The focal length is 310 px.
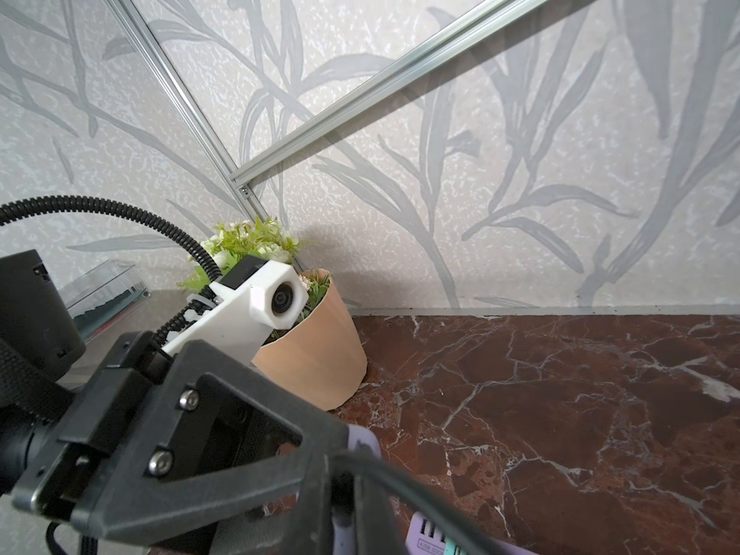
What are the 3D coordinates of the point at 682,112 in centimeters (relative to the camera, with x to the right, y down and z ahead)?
(31.2, -15.5, 35.0)

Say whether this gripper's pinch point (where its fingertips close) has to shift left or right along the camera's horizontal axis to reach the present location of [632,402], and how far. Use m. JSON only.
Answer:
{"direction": "right", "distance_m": 0.292}

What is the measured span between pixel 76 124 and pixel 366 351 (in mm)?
658

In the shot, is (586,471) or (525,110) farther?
(525,110)

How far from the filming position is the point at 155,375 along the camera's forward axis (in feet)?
0.412

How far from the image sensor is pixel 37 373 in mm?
125

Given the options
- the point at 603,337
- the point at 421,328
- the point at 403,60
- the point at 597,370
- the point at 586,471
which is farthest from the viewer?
the point at 421,328

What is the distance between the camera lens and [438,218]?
0.544 metres

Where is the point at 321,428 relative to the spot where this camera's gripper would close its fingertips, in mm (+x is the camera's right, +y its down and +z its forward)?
(-7, -4, 9)

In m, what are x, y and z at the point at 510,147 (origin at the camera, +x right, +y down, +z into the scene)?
(0.182, -0.160, 0.434)

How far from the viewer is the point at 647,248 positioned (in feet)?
1.424

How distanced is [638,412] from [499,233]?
0.859 feet

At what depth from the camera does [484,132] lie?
0.436 meters

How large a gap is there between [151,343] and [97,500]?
0.058 metres

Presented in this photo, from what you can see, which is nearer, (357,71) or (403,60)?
(403,60)

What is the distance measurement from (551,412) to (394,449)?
20.3 centimetres

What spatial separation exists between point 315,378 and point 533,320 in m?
0.351

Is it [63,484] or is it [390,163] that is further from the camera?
[390,163]

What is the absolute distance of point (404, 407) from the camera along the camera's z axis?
0.493 meters

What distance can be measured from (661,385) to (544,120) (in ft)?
1.003

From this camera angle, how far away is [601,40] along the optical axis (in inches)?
13.41

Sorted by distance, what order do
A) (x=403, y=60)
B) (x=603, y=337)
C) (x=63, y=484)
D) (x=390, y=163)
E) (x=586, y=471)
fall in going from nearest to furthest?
(x=63, y=484) < (x=586, y=471) < (x=403, y=60) < (x=603, y=337) < (x=390, y=163)

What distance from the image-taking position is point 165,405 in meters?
0.108

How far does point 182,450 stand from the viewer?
0.106 metres

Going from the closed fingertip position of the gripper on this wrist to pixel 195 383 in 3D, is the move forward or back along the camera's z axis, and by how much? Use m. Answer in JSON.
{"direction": "forward", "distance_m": 0.020}

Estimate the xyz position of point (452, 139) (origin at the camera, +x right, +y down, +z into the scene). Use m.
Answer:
(0.114, -0.182, 0.457)

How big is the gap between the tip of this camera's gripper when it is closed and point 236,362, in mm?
57
